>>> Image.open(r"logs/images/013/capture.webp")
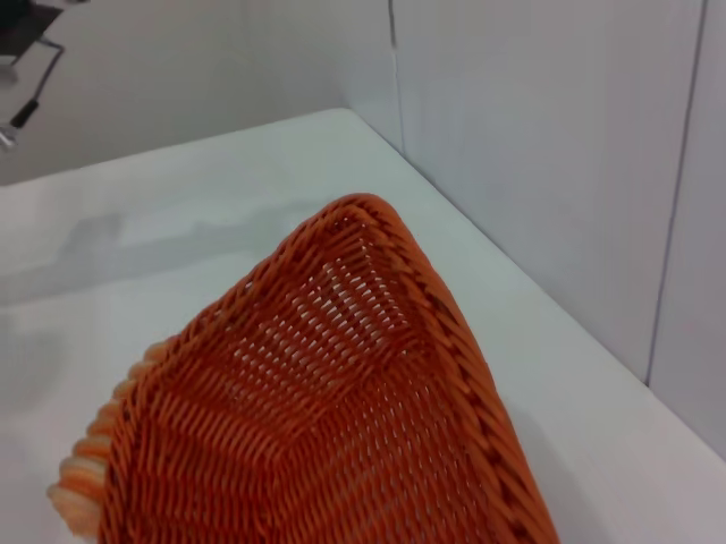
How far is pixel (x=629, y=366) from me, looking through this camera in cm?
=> around 48.1 centimeters
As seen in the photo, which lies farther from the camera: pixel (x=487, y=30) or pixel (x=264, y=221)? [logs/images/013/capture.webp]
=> pixel (x=264, y=221)
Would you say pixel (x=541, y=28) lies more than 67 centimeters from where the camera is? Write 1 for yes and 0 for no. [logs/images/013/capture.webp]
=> 0
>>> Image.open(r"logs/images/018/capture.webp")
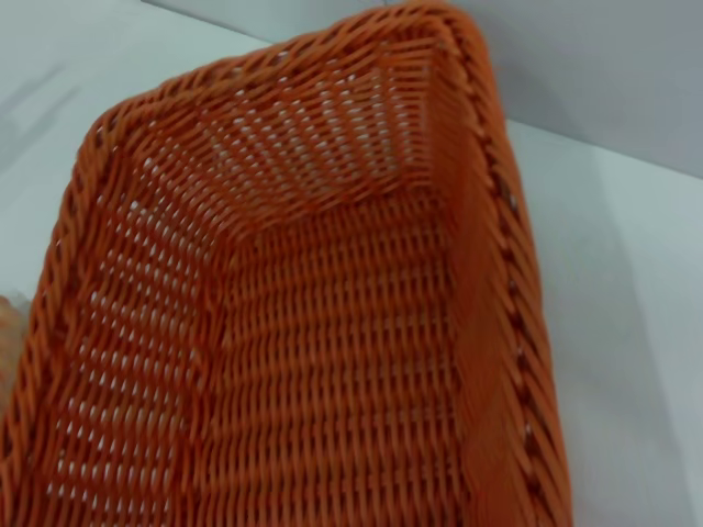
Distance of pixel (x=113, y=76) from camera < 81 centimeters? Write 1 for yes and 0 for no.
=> 1
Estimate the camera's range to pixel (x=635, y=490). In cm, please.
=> around 27.6 centimeters
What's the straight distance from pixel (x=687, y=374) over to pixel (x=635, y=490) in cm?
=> around 5.5 centimeters
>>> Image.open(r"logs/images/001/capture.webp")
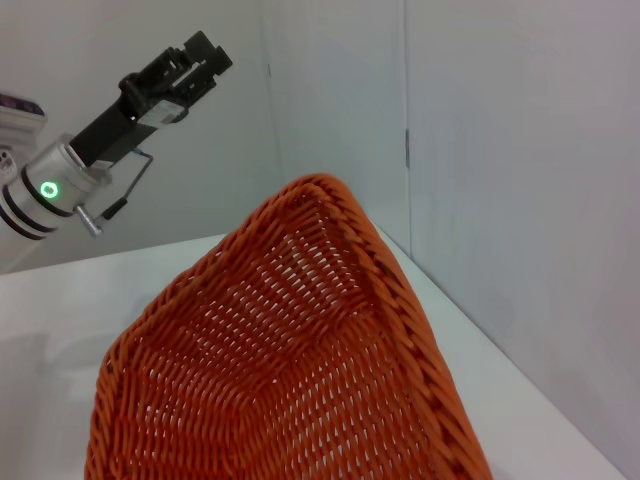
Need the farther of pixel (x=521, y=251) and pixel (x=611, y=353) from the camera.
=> pixel (x=521, y=251)
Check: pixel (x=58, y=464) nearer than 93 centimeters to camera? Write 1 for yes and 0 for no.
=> 1
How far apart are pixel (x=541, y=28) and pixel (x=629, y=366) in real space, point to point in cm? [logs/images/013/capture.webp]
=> around 23.6 centimeters
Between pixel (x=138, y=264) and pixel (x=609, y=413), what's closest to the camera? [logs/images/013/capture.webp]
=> pixel (x=609, y=413)
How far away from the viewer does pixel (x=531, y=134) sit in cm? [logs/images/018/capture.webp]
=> around 38.8 centimeters
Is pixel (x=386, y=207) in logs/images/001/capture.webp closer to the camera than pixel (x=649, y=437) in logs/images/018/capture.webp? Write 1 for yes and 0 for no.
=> 0
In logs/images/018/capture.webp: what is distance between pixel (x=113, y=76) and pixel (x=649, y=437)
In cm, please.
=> around 50.2 centimeters
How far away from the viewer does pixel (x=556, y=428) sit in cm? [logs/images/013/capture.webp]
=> around 44.8 centimeters
